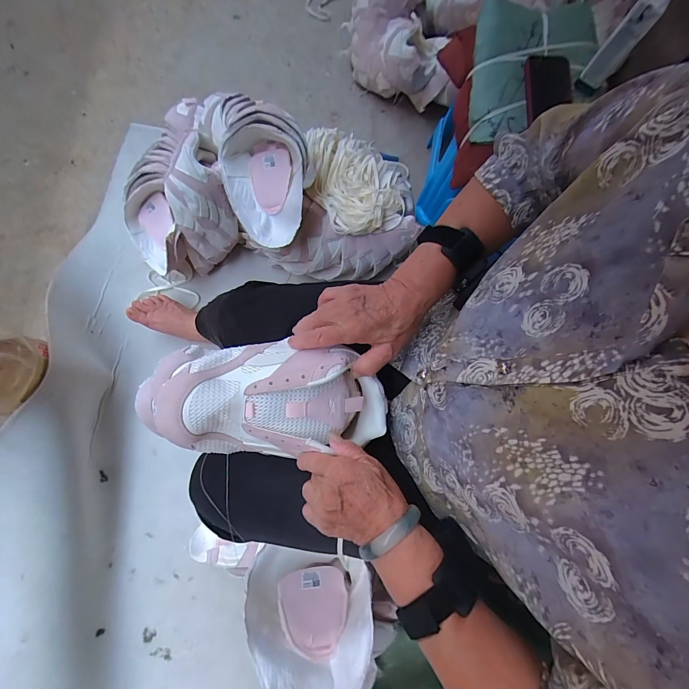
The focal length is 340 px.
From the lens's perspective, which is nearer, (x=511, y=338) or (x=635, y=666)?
(x=635, y=666)

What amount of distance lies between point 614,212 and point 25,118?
1448 millimetres

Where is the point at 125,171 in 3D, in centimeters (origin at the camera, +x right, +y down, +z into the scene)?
(-57.9, -45.6, 90.0)

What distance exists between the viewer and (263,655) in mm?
345

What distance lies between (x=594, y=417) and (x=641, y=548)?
6.2 centimetres

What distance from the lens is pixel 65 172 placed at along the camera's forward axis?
931 millimetres

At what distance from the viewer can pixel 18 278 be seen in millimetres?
851

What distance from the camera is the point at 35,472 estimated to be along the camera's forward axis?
610 millimetres

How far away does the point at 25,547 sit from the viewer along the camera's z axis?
1.925ft

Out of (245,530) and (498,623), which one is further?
(245,530)

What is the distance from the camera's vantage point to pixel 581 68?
65.2 centimetres

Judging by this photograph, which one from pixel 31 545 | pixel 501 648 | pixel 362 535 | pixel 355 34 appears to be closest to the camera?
pixel 501 648

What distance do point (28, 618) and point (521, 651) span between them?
761 millimetres

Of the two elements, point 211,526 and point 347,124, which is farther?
point 347,124

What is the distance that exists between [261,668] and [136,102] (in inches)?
54.96

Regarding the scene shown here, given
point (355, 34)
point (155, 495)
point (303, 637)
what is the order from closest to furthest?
1. point (303, 637)
2. point (155, 495)
3. point (355, 34)

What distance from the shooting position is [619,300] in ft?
0.679

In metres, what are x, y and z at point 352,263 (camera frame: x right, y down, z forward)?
(0.019, -0.183, 0.769)

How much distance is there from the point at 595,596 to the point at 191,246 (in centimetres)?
83.2

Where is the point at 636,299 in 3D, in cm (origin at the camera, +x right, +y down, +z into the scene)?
(17.2, -2.6, 20.0)

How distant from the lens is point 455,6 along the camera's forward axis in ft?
3.194

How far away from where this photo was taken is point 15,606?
566mm

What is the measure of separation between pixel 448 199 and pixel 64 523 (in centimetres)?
105.3
